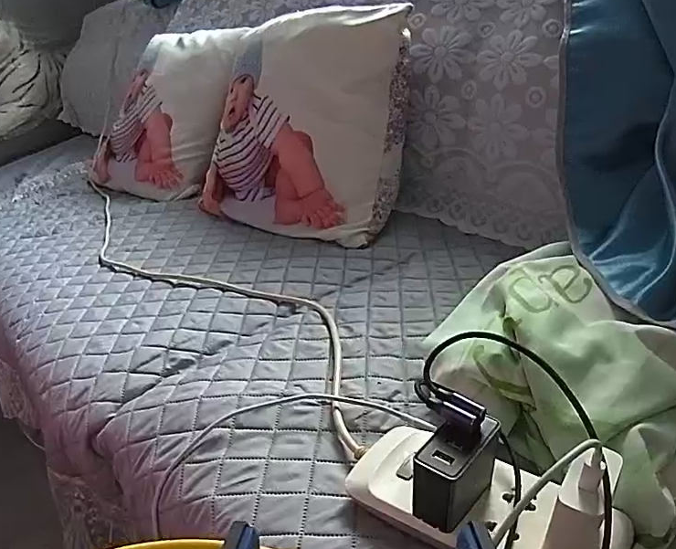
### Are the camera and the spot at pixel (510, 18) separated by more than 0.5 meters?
yes

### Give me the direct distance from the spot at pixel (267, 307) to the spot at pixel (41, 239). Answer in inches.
22.3

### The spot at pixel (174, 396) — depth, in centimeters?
50.6

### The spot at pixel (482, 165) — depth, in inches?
31.5

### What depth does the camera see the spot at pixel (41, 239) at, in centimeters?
95.0

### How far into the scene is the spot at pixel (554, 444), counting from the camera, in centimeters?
36.9

